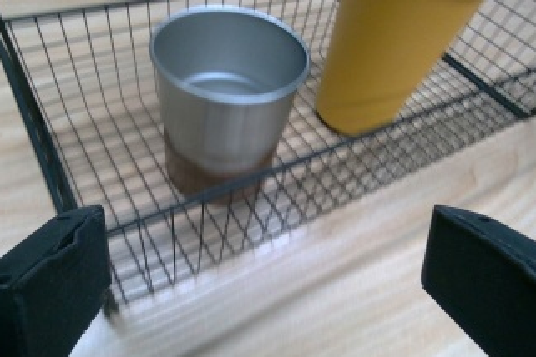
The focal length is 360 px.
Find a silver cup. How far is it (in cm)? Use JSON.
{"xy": [229, 54], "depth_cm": 21.8}
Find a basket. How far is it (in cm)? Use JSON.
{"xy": [101, 97], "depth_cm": 26.6}
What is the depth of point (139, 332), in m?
0.178
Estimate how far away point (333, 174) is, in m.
0.249
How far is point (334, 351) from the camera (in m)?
0.184
